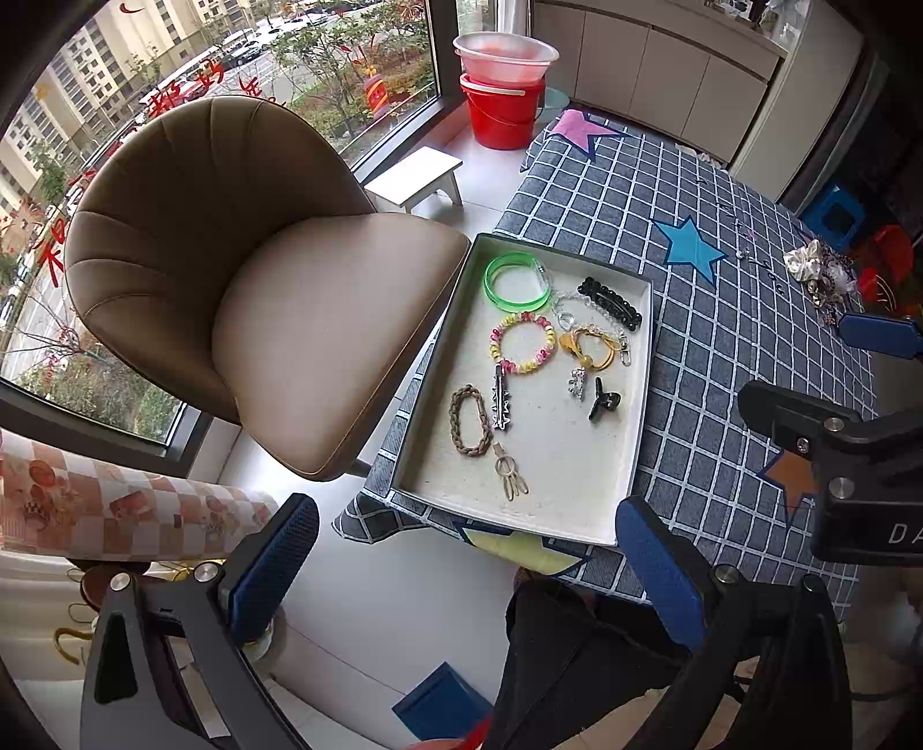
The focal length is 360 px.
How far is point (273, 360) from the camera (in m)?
0.523
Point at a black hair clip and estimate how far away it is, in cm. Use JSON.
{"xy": [613, 303], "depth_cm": 37.4}
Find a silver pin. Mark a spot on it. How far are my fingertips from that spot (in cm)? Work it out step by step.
Where the fingertips would meet: pixel (464, 486), depth ≈ 13.1 cm
Silver pin: pixel (501, 397), depth ≈ 34.6 cm
Forward = object depth − fingertip depth = 34.6 − 13.1 = 21.5 cm
Right of the fingertips ≈ 3.5 cm
Down from the fingertips ≈ -3.2 cm
Straight-line distance = √(forward² + right² + down²) = √(21.5² + 3.5² + (-3.2)²) = 22.0 cm
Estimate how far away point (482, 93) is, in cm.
97.9
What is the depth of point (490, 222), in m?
1.166
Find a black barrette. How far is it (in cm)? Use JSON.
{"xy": [607, 402], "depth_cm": 33.2}
